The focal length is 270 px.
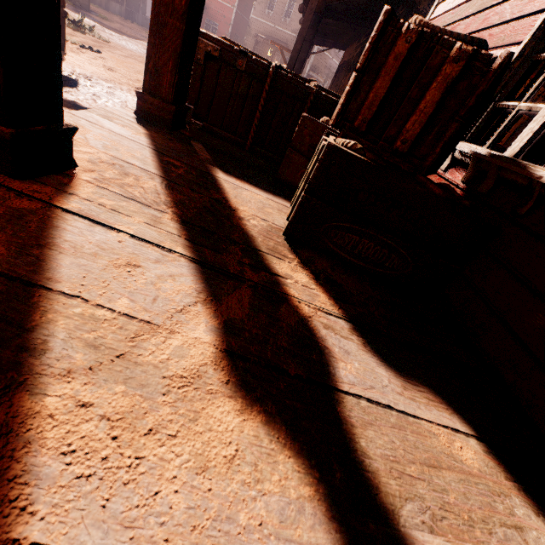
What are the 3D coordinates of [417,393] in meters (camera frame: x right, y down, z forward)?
(0.58, 0.49, 1.09)

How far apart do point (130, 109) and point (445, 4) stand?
4793 millimetres

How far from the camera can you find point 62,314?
775mm

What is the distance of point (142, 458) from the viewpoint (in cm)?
60

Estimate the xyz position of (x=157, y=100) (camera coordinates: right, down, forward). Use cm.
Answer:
(-100, -150, 237)

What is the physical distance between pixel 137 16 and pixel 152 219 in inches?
1628

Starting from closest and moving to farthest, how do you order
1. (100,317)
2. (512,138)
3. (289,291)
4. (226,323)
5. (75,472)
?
(75,472), (100,317), (226,323), (289,291), (512,138)

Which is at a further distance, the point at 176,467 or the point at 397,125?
the point at 397,125

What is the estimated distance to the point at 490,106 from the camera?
2328 millimetres

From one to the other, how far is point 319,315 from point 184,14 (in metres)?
2.46

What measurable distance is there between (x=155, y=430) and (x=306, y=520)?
1.34 feet

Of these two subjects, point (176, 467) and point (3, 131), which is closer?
point (176, 467)

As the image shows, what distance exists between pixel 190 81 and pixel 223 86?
337mm

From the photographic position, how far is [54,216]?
106 centimetres

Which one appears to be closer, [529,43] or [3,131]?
[3,131]

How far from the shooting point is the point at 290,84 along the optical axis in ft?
8.90

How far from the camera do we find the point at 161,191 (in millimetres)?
1577

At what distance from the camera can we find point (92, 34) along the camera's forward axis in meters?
11.3

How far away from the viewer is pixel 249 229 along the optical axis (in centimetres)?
164

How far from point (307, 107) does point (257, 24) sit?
106ft

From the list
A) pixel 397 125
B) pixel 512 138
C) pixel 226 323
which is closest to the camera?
pixel 226 323

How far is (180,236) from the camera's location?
129cm

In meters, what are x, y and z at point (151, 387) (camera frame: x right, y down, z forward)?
(-0.32, 0.30, 0.72)
